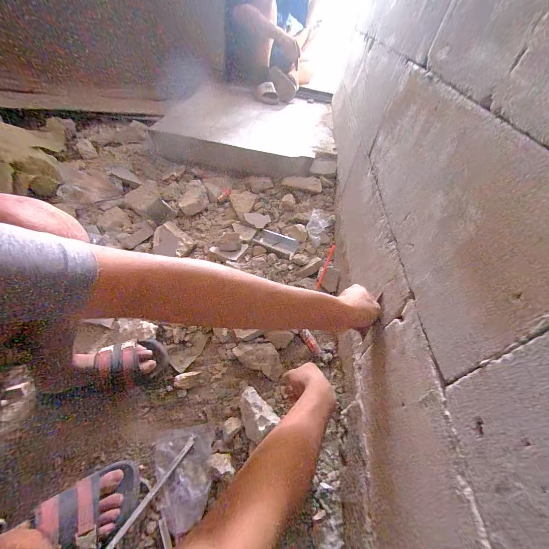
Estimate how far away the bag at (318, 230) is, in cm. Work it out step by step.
Edges: (317, 208), (317, 246)
True size ≈ 14.0 cm
Size in the image = 246 - 208 = 38 px
Focal length ≈ 250 px
Distance from the camera = focal length * true size / size in the image = 250 * 14.0 / 38 = 92.1 cm
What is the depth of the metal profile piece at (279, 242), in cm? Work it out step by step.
Edges: (257, 235), (297, 250)
True size ≈ 15.4 cm
Size in the image = sqrt((297 - 257)^2 + (250 - 235)^2) = 43 px
Distance from the camera = focal length * true size / size in the image = 250 * 15.4 / 43 = 89.5 cm
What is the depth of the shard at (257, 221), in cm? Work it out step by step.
Edges: (243, 216), (270, 222)
True size ≈ 10.7 cm
Size in the image = sqrt((270 - 243)^2 + (222 - 216)^2) = 28 px
Distance from the camera = focal length * true size / size in the image = 250 * 10.7 / 28 = 95.5 cm
